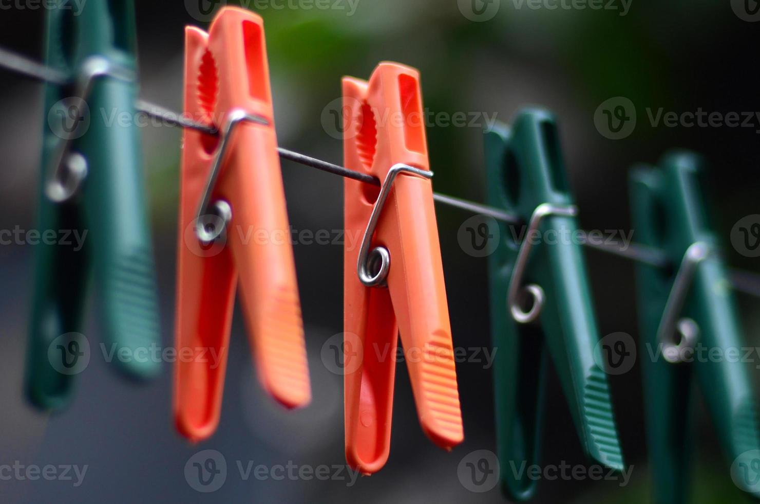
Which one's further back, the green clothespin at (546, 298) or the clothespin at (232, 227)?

the green clothespin

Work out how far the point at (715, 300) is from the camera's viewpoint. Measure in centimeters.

27.4 centimeters

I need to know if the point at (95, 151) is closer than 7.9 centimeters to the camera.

no

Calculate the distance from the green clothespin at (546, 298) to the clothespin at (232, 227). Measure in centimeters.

7.1 centimeters

